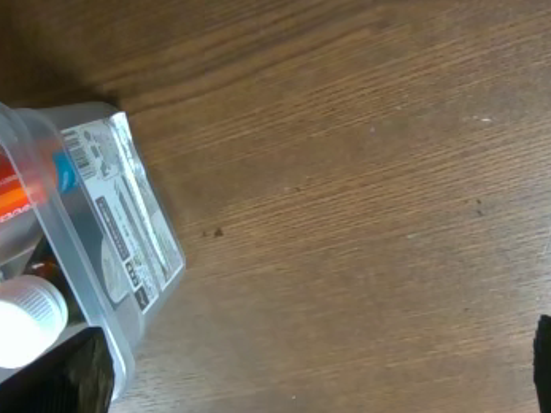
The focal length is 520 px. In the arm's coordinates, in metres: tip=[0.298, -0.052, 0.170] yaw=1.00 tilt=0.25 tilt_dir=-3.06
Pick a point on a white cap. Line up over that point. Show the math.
White cap: at (18, 318)
Where the gripper would land: (357, 156)
Offset right in the picture ≈ -0.115 m
Offset up in the picture ≈ -0.042 m
Picture right, in the arm's axes = (cos(yaw), sin(yaw)) = (cos(1.00), sin(1.00)) = (0.540, 0.841)
Picture up, in the arm's axes = (-sin(yaw), cos(yaw)) = (-0.841, 0.540)
Move = offset right × picture right + offset up × picture up = -0.115 × (0.540, 0.841) + (-0.042) × (-0.841, 0.540) = (-0.027, -0.119) m
Target = tip + move = (0.298, -0.052) + (-0.027, -0.119) = (0.271, -0.171) m
Distance to move = √((-0.027)² + (-0.119)²) = 0.122 m
Lined up already (within 0.02 m)? 0.122 ≥ 0.02, so no
